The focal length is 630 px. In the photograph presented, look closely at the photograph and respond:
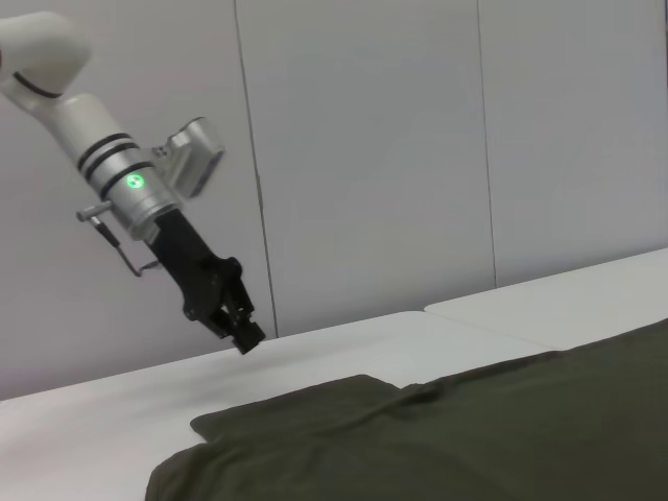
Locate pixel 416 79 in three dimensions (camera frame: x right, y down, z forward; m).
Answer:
(0.118, -0.264, 0.971)

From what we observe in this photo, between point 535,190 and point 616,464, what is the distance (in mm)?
710

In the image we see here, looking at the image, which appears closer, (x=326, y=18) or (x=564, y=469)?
(x=564, y=469)

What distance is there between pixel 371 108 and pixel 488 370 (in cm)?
47.2

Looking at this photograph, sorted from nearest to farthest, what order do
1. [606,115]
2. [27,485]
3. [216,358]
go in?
[27,485] → [216,358] → [606,115]

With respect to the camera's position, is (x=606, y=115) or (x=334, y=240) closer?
(x=334, y=240)

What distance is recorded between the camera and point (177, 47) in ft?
2.72

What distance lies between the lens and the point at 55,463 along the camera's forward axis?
528 millimetres

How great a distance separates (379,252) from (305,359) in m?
0.28

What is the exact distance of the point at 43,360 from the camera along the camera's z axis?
2.618 ft

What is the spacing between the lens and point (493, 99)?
102.8 centimetres

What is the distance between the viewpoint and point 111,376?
0.82m

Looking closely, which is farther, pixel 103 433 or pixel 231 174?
pixel 231 174

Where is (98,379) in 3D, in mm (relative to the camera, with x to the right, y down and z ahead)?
(-310, 164, 819)

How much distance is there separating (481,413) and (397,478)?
0.407 feet

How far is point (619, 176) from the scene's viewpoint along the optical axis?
114.1 centimetres

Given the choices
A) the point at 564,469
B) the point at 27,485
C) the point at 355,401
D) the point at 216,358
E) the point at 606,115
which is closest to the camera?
the point at 564,469

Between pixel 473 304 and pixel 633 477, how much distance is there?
52.6 cm

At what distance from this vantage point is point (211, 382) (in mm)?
695

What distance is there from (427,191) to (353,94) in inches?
7.54

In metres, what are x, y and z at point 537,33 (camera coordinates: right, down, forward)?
(0.324, -0.359, 1.048)

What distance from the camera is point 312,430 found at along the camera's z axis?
527 mm

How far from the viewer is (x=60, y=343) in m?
0.80
